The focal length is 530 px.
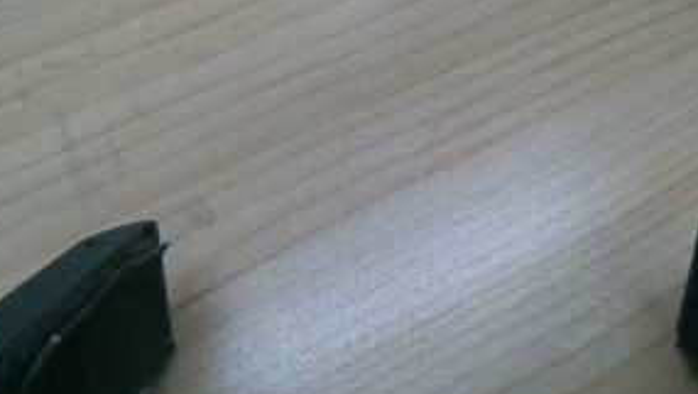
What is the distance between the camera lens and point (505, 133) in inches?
4.77

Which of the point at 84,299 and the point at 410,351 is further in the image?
the point at 410,351

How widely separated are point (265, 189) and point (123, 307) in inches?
1.87

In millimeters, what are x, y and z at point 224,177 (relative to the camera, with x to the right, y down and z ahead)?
(-28, -4, 119)

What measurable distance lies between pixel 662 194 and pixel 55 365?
0.382ft

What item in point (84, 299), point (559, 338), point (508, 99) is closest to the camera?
point (84, 299)

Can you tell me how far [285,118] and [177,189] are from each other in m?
0.029

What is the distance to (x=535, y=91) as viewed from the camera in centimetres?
12.6

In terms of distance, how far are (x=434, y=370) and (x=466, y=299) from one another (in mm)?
16

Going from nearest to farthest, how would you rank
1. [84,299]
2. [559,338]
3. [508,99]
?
[84,299] → [559,338] → [508,99]

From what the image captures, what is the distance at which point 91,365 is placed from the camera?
2.70 inches

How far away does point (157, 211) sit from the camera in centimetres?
11.6

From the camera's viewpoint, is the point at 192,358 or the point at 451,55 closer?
the point at 192,358

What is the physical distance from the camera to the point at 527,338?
4.02 inches

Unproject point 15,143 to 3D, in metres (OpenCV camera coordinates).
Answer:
(-0.077, -0.012, 0.125)

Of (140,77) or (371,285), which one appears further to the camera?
(140,77)

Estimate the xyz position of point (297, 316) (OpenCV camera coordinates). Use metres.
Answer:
(-0.010, 0.024, 0.106)

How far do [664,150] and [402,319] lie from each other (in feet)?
0.234

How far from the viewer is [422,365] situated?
10.1 cm

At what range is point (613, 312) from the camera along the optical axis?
10.4 cm

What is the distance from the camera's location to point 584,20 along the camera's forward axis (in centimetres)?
13.4

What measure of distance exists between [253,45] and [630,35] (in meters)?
0.094

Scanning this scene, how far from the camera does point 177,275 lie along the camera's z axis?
0.110 meters
